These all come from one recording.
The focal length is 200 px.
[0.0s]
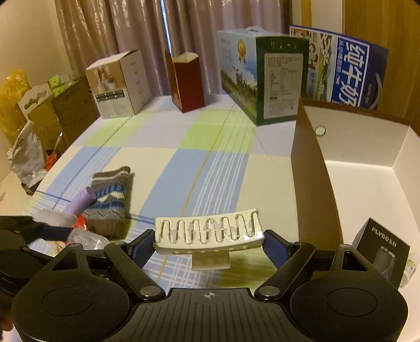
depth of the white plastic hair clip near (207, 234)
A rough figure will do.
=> 128 millimetres
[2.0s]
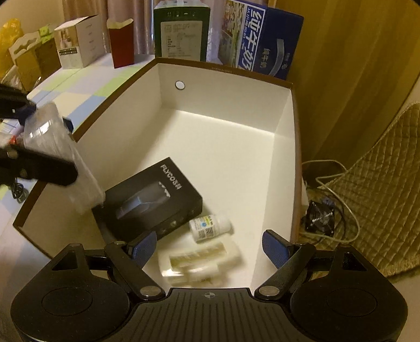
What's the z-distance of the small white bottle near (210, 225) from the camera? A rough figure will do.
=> 235 millimetres
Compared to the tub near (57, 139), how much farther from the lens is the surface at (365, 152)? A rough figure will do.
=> 528 millimetres
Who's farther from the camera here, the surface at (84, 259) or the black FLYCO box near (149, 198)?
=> the black FLYCO box near (149, 198)
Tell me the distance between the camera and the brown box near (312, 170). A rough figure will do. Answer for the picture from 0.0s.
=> 198 millimetres
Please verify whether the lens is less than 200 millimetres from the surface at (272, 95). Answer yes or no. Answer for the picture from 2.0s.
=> no
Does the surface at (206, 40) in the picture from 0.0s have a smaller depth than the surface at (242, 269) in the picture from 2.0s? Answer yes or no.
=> no
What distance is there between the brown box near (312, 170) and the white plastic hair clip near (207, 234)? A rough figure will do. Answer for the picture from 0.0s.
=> 139 millimetres
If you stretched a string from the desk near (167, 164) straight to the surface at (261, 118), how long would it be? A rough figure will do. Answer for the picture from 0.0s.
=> 226 millimetres
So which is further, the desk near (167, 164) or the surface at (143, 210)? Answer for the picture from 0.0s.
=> the desk near (167, 164)
